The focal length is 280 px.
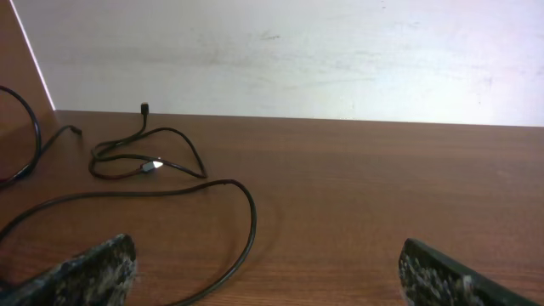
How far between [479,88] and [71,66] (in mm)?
880

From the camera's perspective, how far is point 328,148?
1.668 feet

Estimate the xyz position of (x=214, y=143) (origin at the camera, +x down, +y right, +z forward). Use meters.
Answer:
(-0.020, -0.110, 0.519)

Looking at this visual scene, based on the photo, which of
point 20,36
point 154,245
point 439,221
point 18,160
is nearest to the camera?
point 154,245

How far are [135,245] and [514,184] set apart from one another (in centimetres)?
54.1

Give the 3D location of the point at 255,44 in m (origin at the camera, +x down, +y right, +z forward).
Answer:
(-0.221, -0.036, 0.557)

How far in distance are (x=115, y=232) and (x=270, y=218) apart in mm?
186

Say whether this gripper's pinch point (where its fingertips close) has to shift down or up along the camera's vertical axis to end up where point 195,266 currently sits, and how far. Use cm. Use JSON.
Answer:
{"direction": "down", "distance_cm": 8.4}

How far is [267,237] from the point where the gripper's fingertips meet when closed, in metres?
0.23

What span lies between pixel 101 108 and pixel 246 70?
1.178 feet

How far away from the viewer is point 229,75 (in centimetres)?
59.1

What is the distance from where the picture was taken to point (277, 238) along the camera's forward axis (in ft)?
1.05

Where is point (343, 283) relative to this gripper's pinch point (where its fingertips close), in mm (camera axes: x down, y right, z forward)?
(94, 71, 176)

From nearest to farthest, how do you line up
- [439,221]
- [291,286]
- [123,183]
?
1. [291,286]
2. [439,221]
3. [123,183]

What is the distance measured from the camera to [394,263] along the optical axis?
292 mm

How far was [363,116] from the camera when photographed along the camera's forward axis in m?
0.62

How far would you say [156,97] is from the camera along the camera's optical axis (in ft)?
2.05

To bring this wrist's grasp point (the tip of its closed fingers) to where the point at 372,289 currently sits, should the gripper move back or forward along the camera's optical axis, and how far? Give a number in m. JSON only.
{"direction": "forward", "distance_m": 0.171}

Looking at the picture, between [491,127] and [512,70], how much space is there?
120mm

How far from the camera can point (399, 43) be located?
0.54m

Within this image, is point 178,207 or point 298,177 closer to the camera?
point 178,207

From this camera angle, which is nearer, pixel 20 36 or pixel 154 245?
pixel 154 245

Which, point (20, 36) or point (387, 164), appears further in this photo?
point (20, 36)

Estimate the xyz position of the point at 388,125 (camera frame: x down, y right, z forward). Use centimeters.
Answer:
(-6.2, 24.9, 59.8)

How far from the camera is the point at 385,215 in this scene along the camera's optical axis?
0.36 metres

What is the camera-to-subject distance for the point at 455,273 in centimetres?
7.0

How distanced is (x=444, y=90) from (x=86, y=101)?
804mm
